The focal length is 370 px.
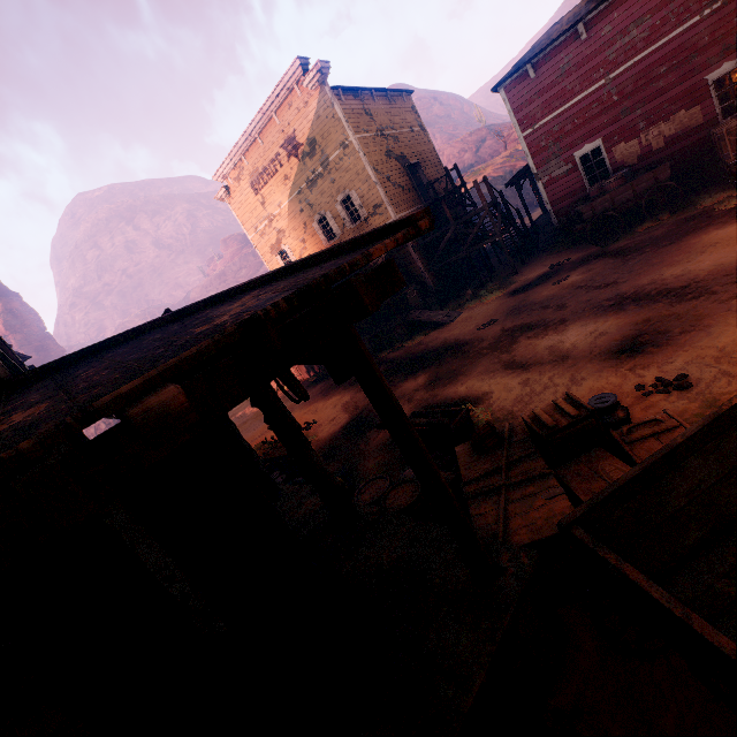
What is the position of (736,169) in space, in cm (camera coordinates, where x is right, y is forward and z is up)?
(1120, 1122, 605)

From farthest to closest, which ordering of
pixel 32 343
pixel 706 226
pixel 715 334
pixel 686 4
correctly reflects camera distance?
1. pixel 32 343
2. pixel 686 4
3. pixel 706 226
4. pixel 715 334

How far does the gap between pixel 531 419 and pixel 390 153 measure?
1844 centimetres

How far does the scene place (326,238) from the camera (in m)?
20.5

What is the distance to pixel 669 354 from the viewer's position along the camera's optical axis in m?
6.07

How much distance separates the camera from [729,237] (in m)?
8.70

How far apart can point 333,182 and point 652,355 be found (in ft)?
54.9

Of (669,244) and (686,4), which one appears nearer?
(669,244)

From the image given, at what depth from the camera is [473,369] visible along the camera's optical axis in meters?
9.83

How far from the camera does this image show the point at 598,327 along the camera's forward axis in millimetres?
8211

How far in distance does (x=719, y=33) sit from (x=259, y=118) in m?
18.0

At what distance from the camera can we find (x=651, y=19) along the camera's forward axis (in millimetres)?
11953

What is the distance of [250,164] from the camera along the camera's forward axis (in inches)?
816

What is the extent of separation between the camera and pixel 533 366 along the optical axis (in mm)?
8188

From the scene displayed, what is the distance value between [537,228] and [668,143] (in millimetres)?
7234

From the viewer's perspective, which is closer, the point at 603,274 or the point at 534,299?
the point at 603,274

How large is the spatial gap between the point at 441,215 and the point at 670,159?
10188 millimetres

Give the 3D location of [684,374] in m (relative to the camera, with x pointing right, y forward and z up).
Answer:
(4.63, 5.40, -0.09)

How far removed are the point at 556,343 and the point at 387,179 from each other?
44.0 feet

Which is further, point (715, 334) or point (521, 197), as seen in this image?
point (521, 197)

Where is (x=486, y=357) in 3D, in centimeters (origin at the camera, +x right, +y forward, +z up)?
(322, 1006, 30)

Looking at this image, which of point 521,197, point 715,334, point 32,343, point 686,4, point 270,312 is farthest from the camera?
point 32,343

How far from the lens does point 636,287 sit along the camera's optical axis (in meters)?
8.98
